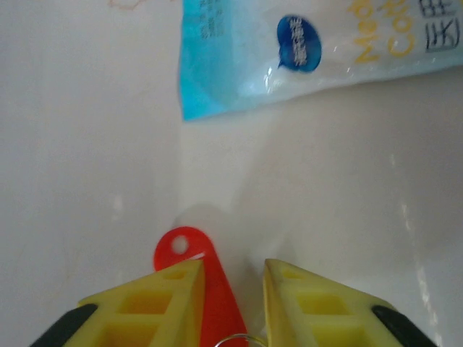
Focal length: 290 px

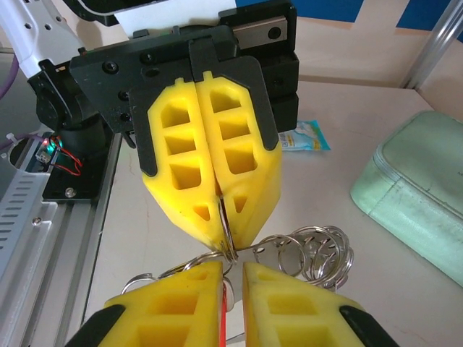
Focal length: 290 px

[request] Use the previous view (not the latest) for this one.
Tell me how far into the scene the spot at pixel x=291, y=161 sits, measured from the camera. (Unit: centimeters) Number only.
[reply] 10.3
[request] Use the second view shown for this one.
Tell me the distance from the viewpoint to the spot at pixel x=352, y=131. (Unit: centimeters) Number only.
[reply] 57.3
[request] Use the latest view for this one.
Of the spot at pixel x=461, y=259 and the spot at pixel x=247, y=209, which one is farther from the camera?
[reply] spot at pixel x=461, y=259
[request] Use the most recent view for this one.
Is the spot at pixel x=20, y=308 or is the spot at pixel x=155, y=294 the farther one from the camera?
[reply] spot at pixel x=20, y=308
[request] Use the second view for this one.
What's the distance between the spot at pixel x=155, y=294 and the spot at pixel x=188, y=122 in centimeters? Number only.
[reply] 6.6
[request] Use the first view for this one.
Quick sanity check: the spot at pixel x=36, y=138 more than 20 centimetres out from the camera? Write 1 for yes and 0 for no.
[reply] 0
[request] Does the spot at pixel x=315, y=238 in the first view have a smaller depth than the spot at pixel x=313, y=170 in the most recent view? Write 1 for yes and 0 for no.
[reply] 1
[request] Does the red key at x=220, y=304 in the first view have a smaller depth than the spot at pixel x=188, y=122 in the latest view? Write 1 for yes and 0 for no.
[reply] 1
